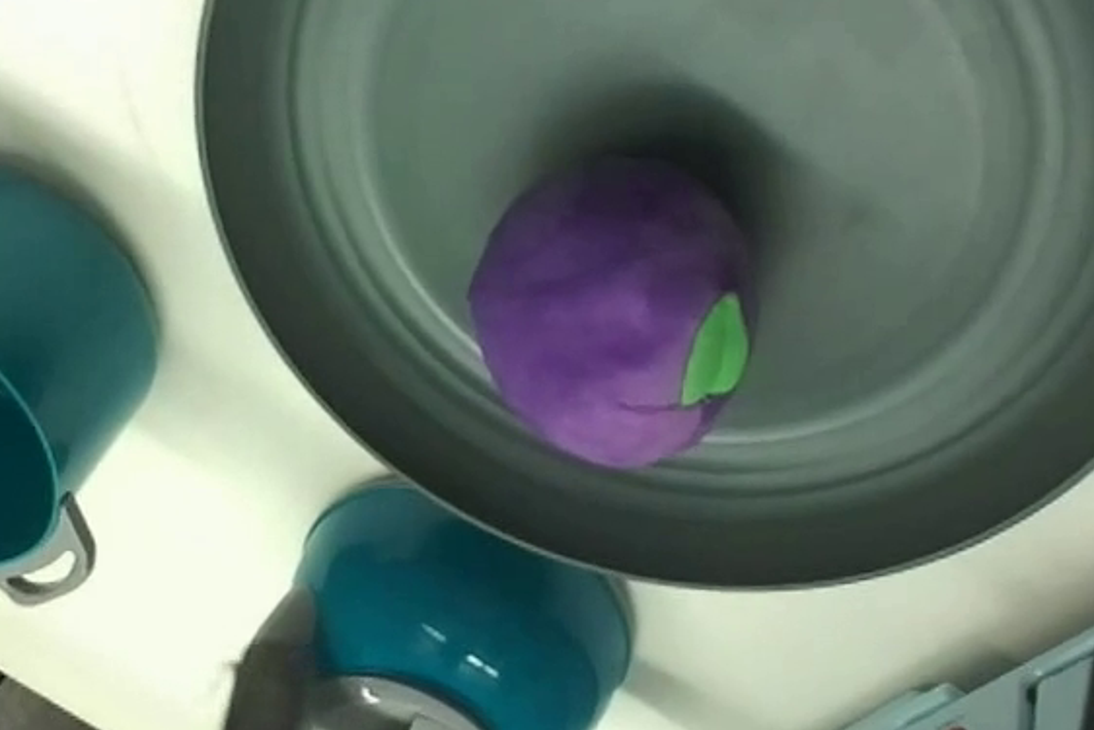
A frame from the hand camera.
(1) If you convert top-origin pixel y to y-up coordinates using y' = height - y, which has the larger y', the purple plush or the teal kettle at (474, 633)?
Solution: the purple plush
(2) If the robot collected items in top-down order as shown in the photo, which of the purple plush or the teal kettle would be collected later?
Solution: the teal kettle
